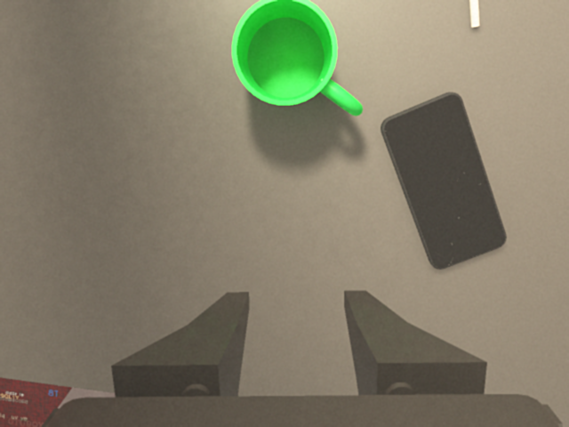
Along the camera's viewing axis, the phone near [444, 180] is 42.4 centimeters out.
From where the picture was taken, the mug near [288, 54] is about 40.4 centimeters away.
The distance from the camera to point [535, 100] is 41.4 centimeters.
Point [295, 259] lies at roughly 45.3 centimeters from the camera.
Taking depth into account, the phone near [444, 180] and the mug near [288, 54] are 17.1 centimeters apart.
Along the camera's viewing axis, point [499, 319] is 46.6 centimeters out.
